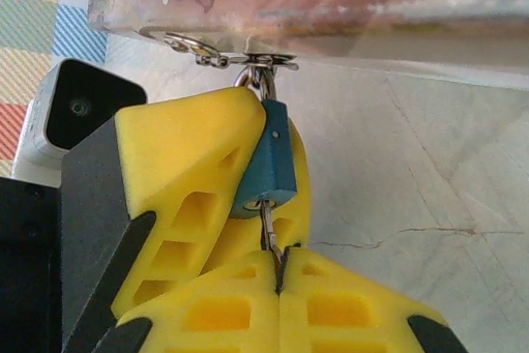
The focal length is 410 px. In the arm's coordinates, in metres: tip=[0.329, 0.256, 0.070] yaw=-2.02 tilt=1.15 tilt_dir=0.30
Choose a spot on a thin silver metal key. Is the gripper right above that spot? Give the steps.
Thin silver metal key: at (269, 235)
Where the gripper would land: (434, 259)
Offset right in the picture ≈ -0.004 m
Offset up in the picture ≈ 0.008 m
Picture right, in the arm's axes = (cos(yaw), sin(yaw)) = (cos(-2.02), sin(-2.02)) = (-0.434, -0.901)
Picture up, in the arm's axes = (-sin(yaw), cos(yaw)) = (0.901, -0.434)
Move = offset right × picture right + offset up × picture up = -0.004 × (-0.434, -0.901) + 0.008 × (0.901, -0.434) = (0.009, 0.000) m
New position = tip + move = (0.329, 0.256) + (0.009, 0.000) = (0.338, 0.256) m
Distance to move = √(0.009² + 0.000²) = 0.009 m
Lined up (within 0.02 m)? 0.009 < 0.02, so yes
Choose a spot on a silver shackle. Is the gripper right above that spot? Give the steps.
Silver shackle: at (269, 84)
Where the gripper would land: (434, 259)
Offset right in the picture ≈ -0.004 m
Offset up in the picture ≈ 0.047 m
Picture right, in the arm's axes = (cos(yaw), sin(yaw)) = (cos(-2.02), sin(-2.02)) = (-0.434, -0.901)
Picture up, in the arm's axes = (-sin(yaw), cos(yaw)) = (0.901, -0.434)
Move = offset right × picture right + offset up × picture up = -0.004 × (-0.434, -0.901) + 0.047 × (0.901, -0.434) = (0.044, -0.017) m
New position = tip + move = (0.329, 0.256) + (0.044, -0.017) = (0.373, 0.239) m
Distance to move = √(0.044² + (-0.017)²) = 0.047 m
Lined up (within 0.02 m)? 0.047 ≥ 0.02, so no
